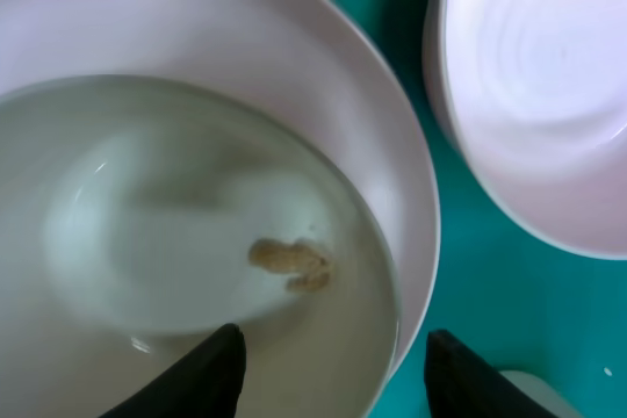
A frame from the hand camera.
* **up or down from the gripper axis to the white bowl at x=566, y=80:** up
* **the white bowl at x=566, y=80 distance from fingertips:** 12.1cm
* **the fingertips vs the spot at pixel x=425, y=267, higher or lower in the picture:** lower
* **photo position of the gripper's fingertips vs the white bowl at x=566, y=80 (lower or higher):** lower
